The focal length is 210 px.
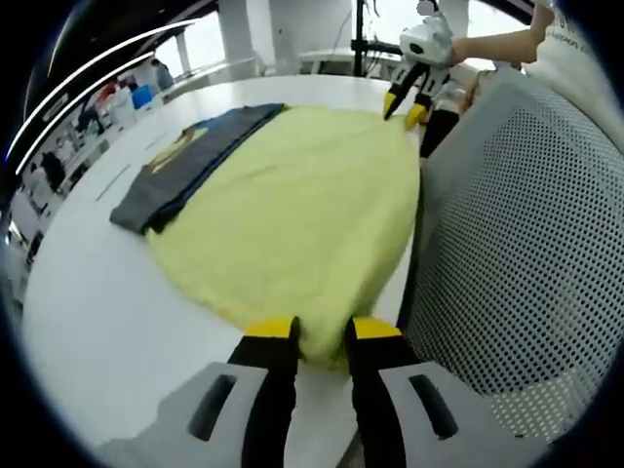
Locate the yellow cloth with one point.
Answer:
(302,205)

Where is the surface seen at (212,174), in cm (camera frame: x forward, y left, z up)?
(22.3, 13.3, 7.1)

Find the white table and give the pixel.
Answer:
(88, 312)

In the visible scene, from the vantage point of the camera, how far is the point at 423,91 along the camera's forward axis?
0.236m

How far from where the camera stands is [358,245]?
5.89 inches

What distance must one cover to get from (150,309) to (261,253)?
118mm

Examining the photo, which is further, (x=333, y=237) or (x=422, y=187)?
(x=422, y=187)

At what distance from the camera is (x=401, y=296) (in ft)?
0.420

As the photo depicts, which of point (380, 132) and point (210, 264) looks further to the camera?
point (380, 132)

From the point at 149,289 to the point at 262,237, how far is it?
0.402ft

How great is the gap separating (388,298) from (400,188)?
108mm

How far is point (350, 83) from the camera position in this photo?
470 mm

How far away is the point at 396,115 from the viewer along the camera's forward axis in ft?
0.989

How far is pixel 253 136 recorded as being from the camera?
27.3 cm

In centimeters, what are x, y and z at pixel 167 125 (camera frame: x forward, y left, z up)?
(42.5, 45.2, 31.4)

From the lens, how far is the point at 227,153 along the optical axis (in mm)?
244

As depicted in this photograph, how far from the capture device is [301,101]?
0.365 metres

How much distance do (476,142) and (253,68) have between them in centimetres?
354.9

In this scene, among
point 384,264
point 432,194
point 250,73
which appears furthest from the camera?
point 250,73
